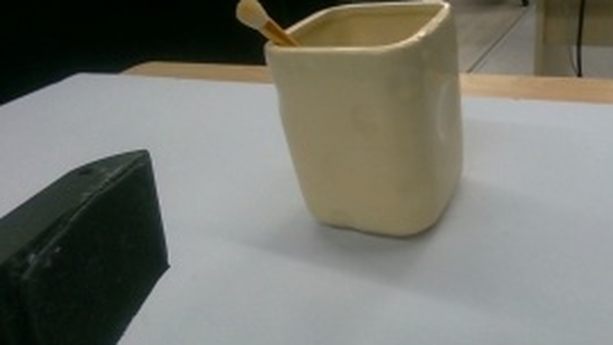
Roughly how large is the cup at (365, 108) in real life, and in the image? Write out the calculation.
Physical size ~ 13.6 cm
Edges: (358, 4), (375, 233)
Size in pixels = sqrt((375 - 358)**2 + (233 - 4)**2) = 230 px
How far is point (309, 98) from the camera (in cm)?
24.3
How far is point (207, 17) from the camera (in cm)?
146.9
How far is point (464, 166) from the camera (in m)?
0.327
